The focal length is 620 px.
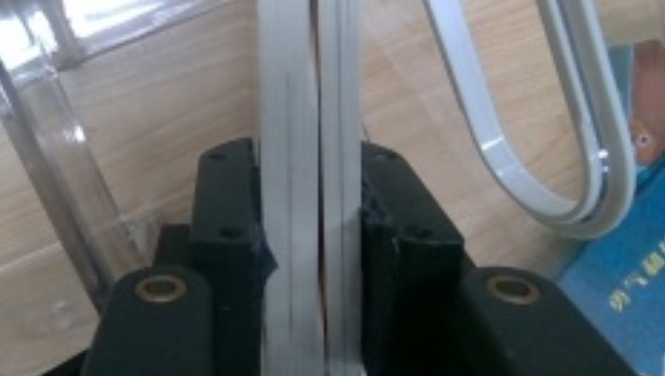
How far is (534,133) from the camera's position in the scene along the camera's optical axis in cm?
24.9

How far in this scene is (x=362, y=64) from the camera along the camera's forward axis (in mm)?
225

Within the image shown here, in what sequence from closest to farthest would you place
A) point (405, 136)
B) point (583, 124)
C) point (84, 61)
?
point (583, 124) → point (84, 61) → point (405, 136)

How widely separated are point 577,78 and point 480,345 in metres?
0.048

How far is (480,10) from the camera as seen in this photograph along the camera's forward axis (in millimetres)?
235

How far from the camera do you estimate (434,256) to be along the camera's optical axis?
0.266 ft

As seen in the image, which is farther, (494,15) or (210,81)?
(494,15)

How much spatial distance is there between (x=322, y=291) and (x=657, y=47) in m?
0.195

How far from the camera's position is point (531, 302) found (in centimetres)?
7.5

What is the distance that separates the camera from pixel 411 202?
0.090 meters

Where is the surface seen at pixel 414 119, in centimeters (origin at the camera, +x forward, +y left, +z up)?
(23.4, -2.9, 2.5)

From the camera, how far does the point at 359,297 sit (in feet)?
0.296

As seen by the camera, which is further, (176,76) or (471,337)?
(176,76)

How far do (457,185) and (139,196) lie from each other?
118mm

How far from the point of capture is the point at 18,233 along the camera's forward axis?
199mm

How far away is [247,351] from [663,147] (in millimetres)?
204

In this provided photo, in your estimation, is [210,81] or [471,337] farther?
[210,81]

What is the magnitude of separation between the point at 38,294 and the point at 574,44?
0.183 meters

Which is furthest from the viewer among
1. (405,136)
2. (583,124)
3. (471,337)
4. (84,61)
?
(405,136)

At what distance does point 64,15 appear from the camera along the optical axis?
193mm

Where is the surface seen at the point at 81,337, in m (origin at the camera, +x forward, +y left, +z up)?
(0.210, 0.089, -0.053)

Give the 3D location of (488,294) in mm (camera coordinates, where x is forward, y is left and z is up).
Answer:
(76, -18, -12)

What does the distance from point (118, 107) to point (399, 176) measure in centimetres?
13.5
